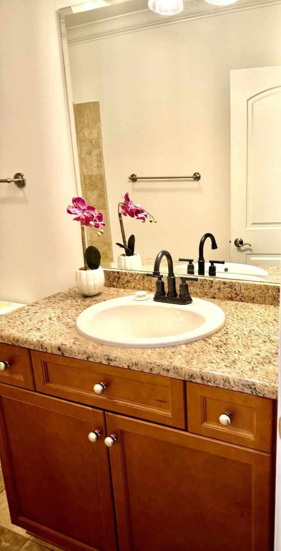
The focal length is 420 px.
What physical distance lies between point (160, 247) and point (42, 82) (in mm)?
814

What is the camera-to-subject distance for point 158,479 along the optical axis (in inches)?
45.1

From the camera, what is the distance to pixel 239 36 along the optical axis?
4.32ft

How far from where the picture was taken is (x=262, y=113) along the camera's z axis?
1.33m

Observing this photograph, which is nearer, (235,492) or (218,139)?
(235,492)

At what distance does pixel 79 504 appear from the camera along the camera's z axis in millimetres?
1359

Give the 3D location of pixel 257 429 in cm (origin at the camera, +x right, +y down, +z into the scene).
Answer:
(26, 35, 95)

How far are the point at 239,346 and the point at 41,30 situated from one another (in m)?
1.42

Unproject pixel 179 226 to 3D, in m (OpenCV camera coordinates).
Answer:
(0.15, -0.18, 1.56)

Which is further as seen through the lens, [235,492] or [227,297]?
[227,297]

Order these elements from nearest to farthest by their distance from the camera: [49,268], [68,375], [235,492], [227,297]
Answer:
[235,492]
[68,375]
[227,297]
[49,268]

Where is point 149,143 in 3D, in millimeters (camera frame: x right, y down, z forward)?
(32, -488, 1558)

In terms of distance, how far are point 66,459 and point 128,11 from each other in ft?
5.05

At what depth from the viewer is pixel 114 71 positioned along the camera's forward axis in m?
1.58

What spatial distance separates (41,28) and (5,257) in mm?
985

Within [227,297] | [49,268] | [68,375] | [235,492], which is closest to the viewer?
[235,492]

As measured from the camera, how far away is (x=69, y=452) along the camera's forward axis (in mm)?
1318

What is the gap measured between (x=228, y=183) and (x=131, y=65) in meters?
0.57

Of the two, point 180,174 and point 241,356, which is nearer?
point 241,356

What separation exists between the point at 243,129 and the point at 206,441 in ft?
3.14

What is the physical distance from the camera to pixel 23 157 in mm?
1797

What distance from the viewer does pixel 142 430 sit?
3.71 feet

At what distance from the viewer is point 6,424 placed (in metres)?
1.46
